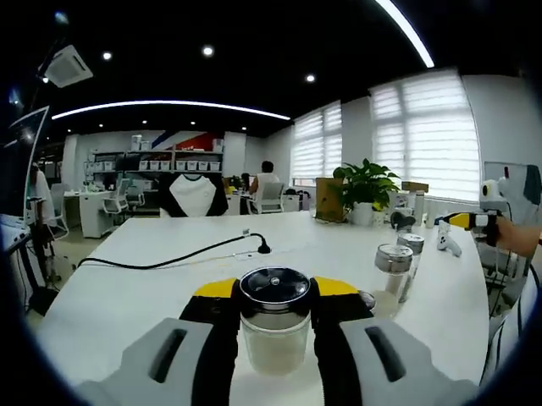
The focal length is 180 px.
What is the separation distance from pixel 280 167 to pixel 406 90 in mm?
3668

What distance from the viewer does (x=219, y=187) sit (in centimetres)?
115.5

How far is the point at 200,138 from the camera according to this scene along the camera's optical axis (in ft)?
15.189

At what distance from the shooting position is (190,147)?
4501 mm

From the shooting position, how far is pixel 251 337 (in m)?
0.090

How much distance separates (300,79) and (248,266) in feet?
10.944

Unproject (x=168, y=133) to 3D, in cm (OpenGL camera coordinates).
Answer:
(-311.7, 195.9, -419.2)

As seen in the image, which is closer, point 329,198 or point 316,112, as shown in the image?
point 329,198

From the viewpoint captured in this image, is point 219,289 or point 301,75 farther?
point 301,75

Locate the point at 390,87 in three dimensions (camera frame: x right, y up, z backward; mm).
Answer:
(1765, 1760, -1916)

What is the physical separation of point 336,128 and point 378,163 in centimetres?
116.2

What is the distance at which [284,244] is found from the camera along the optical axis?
588 millimetres

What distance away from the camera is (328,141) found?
3.301 meters

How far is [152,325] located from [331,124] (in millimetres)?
3692

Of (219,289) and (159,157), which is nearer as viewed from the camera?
(219,289)

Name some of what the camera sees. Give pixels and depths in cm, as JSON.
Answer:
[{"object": "seasoning bottle", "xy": [274, 330], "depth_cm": 8.4}]

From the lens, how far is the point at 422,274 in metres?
0.308

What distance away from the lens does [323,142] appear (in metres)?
3.433
